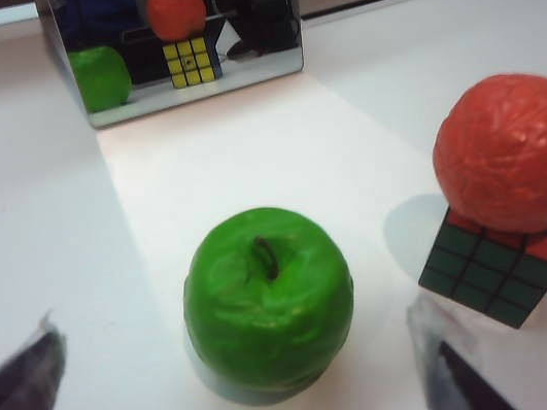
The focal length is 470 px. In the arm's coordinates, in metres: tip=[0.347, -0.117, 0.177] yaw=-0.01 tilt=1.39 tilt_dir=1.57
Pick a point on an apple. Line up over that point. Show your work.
Apple: pixel (268, 299)
Spot straight below the gripper: below the picture
Offset right in the picture ≈ 0.000 m
Offset up in the picture ≈ 0.064 m
Picture right, in the arm's axes = (cos(yaw), sin(yaw)) = (cos(-0.01), sin(-0.01)) = (1.000, -0.010)
Picture up, in the arm's axes = (-sin(yaw), cos(yaw)) = (0.010, 1.000)
Move = offset right × picture right + offset up × picture up = 0.000 × (1.000, -0.010) + 0.064 × (0.010, 1.000) = (0.001, 0.064) m
Target = tip + move = (0.347, -0.117) + (0.001, 0.064) = (0.348, -0.053) m
Distance to move = √(0.001² + 0.064²) = 0.064 m
Lined up before moving (within 0.02 m)? 0.064 ≥ 0.02, so no
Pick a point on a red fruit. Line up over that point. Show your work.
Red fruit: pixel (518, 165)
Spot straight below the gripper: below the picture
Offset right in the picture ≈ 0.103 m
Offset up in the picture ≈ 0.101 m
Picture right, in the arm's axes = (cos(yaw), sin(yaw)) = (cos(-0.01), sin(-0.01)) = (1.000, -0.010)
Picture up, in the arm's axes = (-sin(yaw), cos(yaw)) = (0.010, 1.000)
Move = offset right × picture right + offset up × picture up = 0.103 × (1.000, -0.010) + 0.101 × (0.010, 1.000) = (0.104, 0.100) m
Target = tip + move = (0.347, -0.117) + (0.104, 0.100) = (0.451, -0.017) m
Distance to move = √(0.104² + 0.100²) = 0.144 m
Lined up before moving (within 0.02 m)? 0.144 ≥ 0.02, so no
